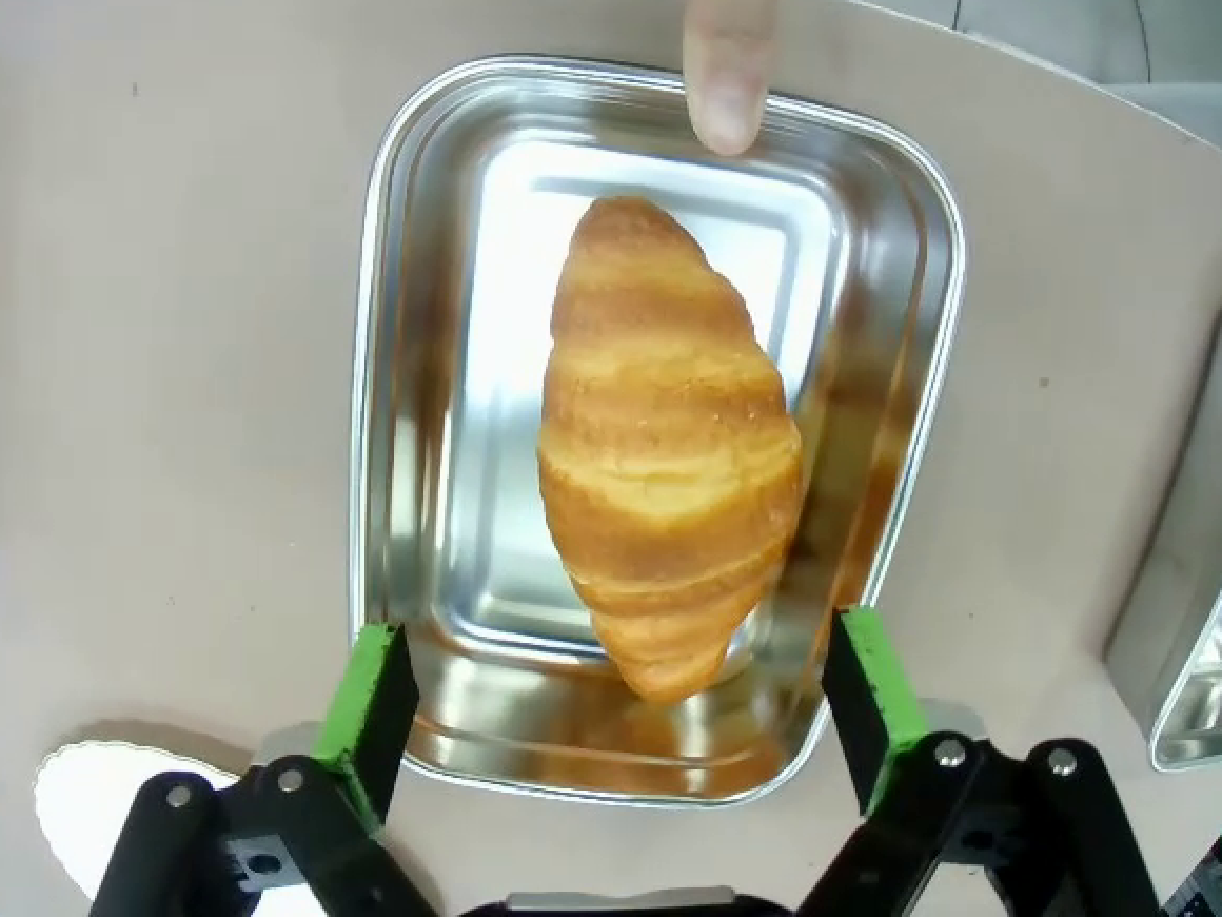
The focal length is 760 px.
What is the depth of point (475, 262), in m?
0.203
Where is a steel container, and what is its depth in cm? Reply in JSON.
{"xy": [411, 412], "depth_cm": 19.8}
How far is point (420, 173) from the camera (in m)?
0.155
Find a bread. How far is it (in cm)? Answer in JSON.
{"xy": [662, 441], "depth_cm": 16.0}
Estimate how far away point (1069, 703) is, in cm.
25.6
